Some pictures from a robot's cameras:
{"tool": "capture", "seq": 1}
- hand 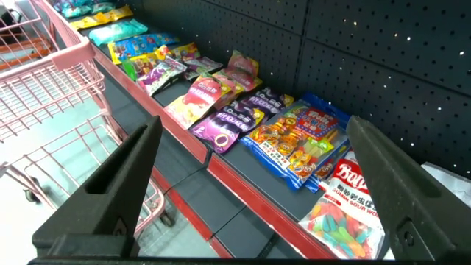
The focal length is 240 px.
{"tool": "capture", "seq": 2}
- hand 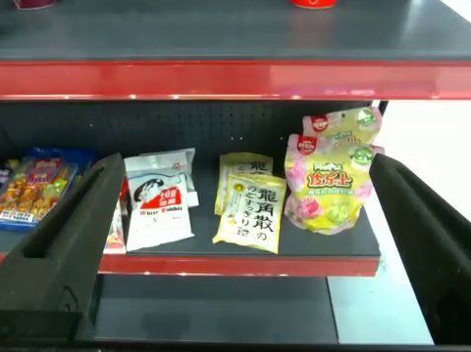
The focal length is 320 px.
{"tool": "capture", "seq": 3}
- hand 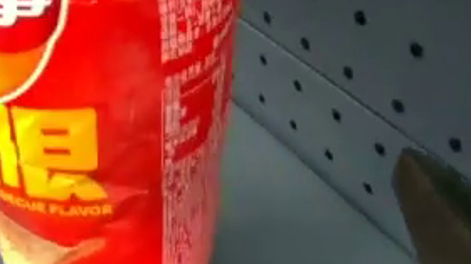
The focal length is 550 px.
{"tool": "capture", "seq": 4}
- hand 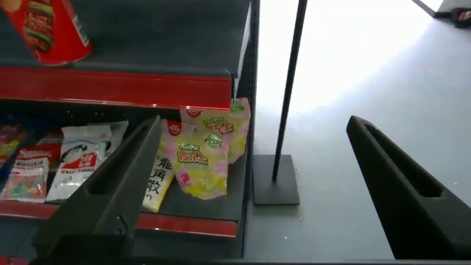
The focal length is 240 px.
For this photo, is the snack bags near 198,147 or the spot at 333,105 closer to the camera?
Checking the snack bags near 198,147 against the spot at 333,105, the one with less depth is the snack bags near 198,147.
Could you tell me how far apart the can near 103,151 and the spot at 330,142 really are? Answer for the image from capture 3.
A string stretched from the can near 103,151 to the spot at 330,142 would measure 6.7 inches.
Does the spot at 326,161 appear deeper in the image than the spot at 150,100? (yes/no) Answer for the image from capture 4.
Yes
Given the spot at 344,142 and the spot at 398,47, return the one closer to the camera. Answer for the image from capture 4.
Of the spot at 344,142 and the spot at 398,47, the lower depth value goes to the spot at 344,142.
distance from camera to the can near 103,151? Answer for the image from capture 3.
The estimated depth of the can near 103,151 from the camera is 4.2 inches.
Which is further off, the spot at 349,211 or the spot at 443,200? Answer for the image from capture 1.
For the spot at 349,211 versus the spot at 443,200, the deeper object is the spot at 349,211.
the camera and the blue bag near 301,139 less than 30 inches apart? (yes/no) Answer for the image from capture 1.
Yes
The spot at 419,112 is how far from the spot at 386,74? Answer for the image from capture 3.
The spot at 386,74 and the spot at 419,112 sit about 0.7 inches from each other.
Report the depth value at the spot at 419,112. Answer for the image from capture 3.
Seen from the camera, the spot at 419,112 lies at a depth of 8.5 inches.
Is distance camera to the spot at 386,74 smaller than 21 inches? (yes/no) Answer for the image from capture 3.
Yes
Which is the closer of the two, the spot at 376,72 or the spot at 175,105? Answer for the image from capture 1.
The spot at 376,72 and the spot at 175,105 differ in depth, and the closer of them is the spot at 376,72.
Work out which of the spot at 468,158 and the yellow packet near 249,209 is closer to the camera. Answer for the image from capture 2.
For the spot at 468,158 versus the yellow packet near 249,209, closer to the camera is the yellow packet near 249,209.
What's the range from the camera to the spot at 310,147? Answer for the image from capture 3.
The z-distance from the camera to the spot at 310,147 is 11.0 inches.
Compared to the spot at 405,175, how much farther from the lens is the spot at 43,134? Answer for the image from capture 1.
The camera's distance to the spot at 43,134 is greater than its distance to the spot at 405,175 by 48.6 inches.
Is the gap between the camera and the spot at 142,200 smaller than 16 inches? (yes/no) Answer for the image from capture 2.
No
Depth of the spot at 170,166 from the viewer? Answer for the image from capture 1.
The camera sees the spot at 170,166 at a depth of 40.2 inches.
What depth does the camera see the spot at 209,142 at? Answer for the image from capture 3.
The spot at 209,142 appears at a camera distance of 4.9 inches.
